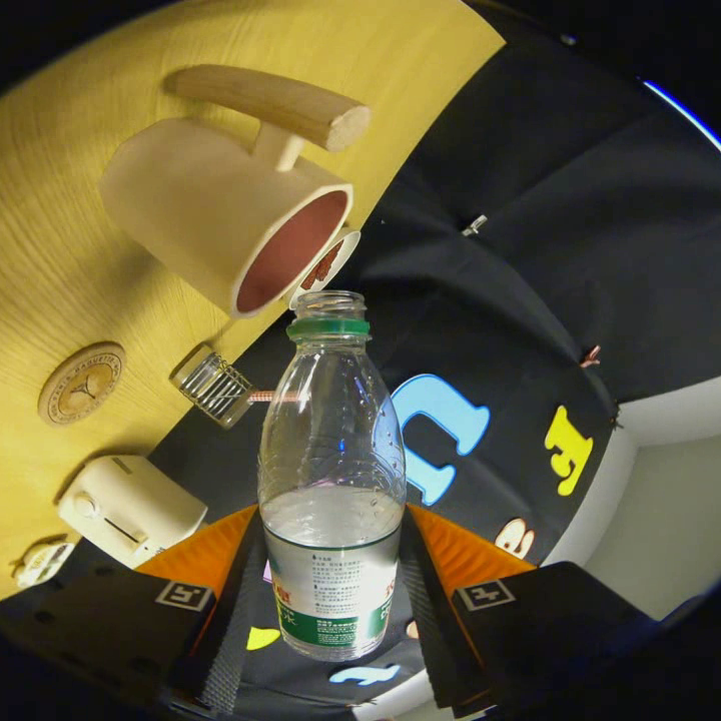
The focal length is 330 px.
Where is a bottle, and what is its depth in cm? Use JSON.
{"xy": [330, 457], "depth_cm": 10.7}
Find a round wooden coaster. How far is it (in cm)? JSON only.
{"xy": [103, 364], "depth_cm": 22.7}
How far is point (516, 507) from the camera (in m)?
0.874
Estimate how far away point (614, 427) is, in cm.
118.6
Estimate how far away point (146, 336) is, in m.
0.283
